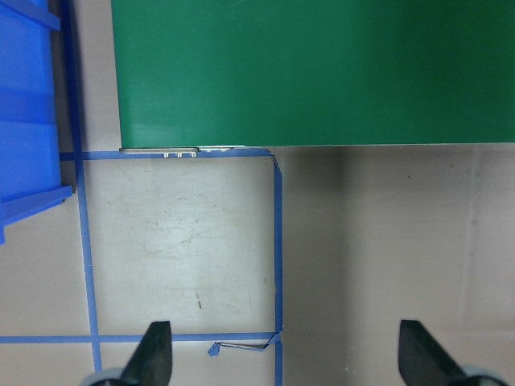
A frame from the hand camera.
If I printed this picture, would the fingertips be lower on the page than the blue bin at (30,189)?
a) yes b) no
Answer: a
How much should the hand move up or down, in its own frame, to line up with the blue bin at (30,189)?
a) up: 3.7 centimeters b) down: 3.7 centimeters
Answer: a
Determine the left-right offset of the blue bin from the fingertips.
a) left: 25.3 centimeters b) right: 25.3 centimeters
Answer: a
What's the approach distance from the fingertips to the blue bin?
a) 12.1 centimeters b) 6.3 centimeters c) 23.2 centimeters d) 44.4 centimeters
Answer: c
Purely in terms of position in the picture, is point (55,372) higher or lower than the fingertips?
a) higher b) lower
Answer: b
